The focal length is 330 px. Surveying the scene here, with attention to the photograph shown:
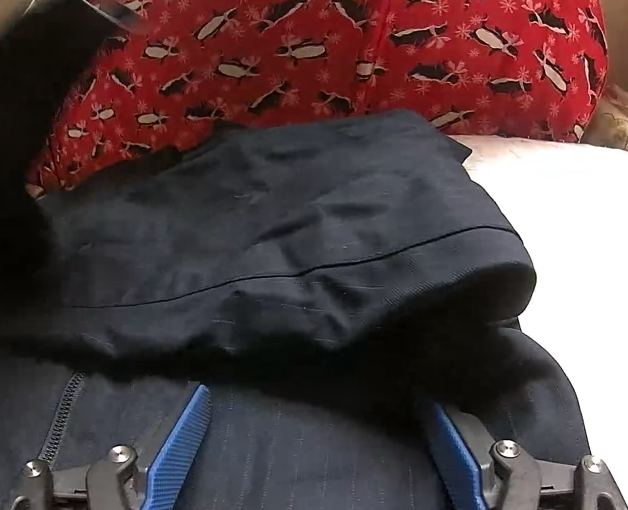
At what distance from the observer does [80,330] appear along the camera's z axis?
134mm

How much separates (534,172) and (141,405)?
27.4cm

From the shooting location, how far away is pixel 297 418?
10.2 cm

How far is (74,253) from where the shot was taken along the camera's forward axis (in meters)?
0.189

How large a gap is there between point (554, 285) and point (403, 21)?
0.286 meters

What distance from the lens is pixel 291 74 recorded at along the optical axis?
0.327 m

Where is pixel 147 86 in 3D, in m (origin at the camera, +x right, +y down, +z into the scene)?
(-0.211, -0.225, 0.351)

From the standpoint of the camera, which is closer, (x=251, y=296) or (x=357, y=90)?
(x=251, y=296)

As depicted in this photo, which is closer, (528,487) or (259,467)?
(528,487)

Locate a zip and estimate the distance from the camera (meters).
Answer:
(60, 414), 0.106 meters

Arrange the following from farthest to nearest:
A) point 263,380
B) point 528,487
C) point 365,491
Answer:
1. point 263,380
2. point 365,491
3. point 528,487

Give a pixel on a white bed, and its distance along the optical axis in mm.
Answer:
(574, 208), 163 mm

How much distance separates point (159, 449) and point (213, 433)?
34 millimetres

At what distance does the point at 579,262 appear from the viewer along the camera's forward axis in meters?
0.133

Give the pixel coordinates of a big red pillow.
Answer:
[358, 24]

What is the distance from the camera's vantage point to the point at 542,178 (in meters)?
0.192

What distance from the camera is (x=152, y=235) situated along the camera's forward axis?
18.2cm

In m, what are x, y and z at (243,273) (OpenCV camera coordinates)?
(-0.028, 0.007, 0.129)

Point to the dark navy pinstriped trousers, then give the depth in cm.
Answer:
[282,495], 8.0 cm

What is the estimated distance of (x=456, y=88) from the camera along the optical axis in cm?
30.0

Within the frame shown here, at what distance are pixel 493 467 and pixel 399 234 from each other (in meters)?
0.075
